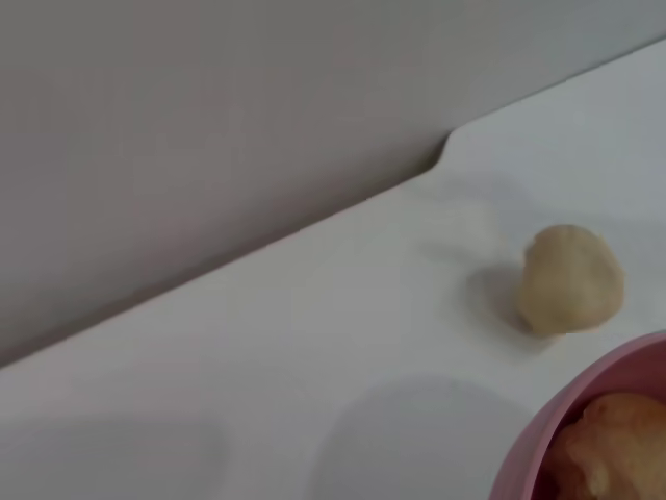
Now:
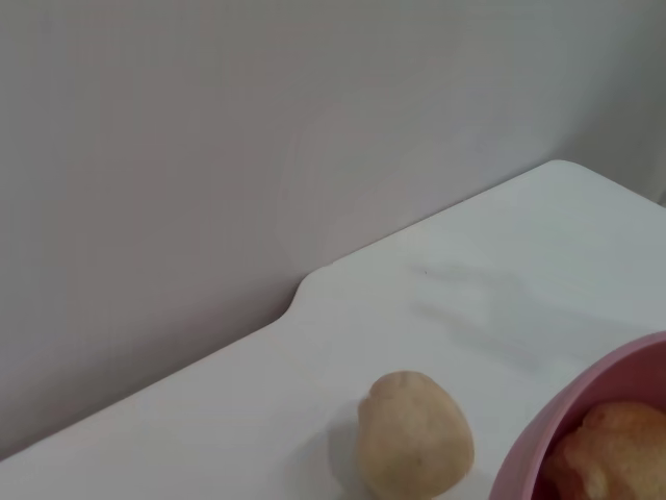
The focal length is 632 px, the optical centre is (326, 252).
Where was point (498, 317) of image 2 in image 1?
[631, 183]
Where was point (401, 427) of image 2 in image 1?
[567, 270]
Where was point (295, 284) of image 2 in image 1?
[439, 140]
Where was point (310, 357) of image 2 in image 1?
[462, 207]
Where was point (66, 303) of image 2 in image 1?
[279, 143]
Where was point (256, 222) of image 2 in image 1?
[428, 78]
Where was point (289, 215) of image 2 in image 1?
[455, 72]
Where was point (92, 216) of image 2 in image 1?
[314, 65]
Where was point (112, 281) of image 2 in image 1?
[314, 126]
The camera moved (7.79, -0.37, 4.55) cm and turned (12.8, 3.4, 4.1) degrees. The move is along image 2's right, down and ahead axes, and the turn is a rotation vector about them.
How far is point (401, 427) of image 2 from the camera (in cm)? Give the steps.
In image 1: (567, 270)
Lens distortion: small
Without the rotation = (567, 270) rotated by (-12.8, -3.4, -4.1) degrees = (537, 396)
Parallax in x = 537 - 401 = 136 px
Pixels from centre = 537 - 326 = 211 px
Depth = (focal length * move right - pixels from centre * move ahead) / parallax = (632 * 7.79 - 211 * 4.55) / 136 = (4923.28 - 960.05) / 136 = 3963.23 / 136 = 29.1 cm
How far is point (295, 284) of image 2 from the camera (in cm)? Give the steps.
In image 1: (439, 140)
Lens distortion: small
Without the rotation = (439, 140) rotated by (-12.8, -3.4, -4.1) degrees = (396, 276)
Parallax in x = 396 - 295 = 101 px
Pixels from centre = 396 - 326 = 70 px
Depth = (focal length * move right - pixels from centre * move ahead) / parallax = (632 * 7.79 - 70 * 4.55) / 101 = (4923.28 - 318.5) / 101 = 4604.78 / 101 = 45.6 cm
